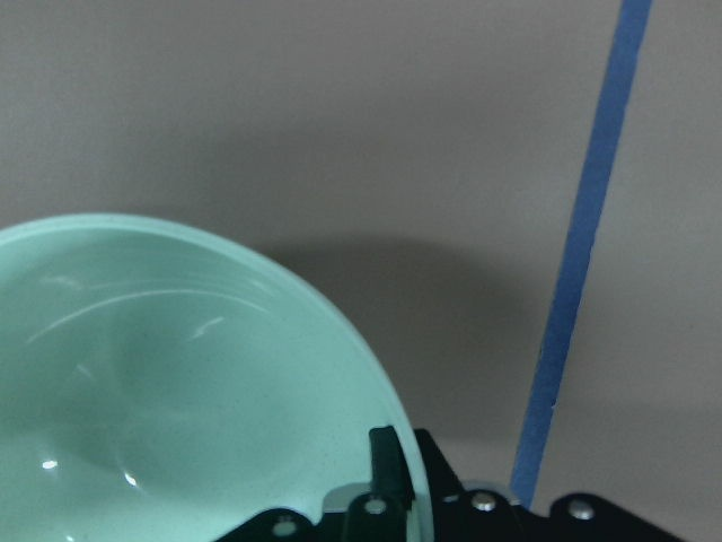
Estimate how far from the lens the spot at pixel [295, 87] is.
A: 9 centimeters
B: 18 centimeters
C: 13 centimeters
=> B: 18 centimeters
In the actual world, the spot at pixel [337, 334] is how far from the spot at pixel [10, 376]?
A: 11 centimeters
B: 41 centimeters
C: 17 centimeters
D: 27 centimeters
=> A: 11 centimeters
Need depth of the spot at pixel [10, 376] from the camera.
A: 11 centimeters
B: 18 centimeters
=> B: 18 centimeters
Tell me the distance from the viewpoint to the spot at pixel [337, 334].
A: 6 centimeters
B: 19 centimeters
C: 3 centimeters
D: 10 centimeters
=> B: 19 centimeters
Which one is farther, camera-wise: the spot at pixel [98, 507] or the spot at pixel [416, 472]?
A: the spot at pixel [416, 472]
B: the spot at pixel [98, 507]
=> B: the spot at pixel [98, 507]
